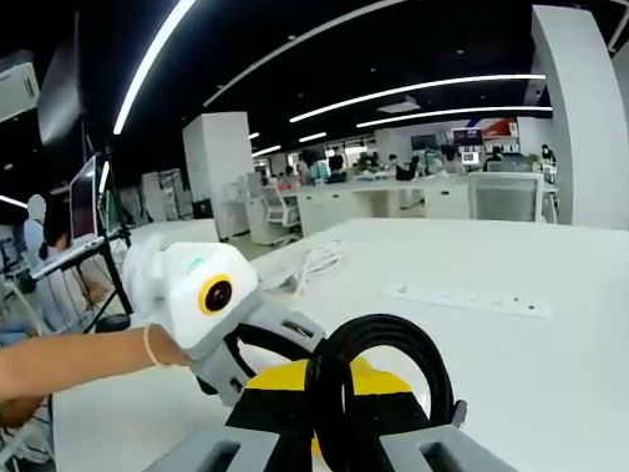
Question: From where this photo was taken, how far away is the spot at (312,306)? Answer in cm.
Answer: about 44.7 centimeters

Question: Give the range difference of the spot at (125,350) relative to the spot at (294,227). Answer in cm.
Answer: about -345.1 centimeters

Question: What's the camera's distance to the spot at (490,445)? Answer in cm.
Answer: about 13.2 centimeters

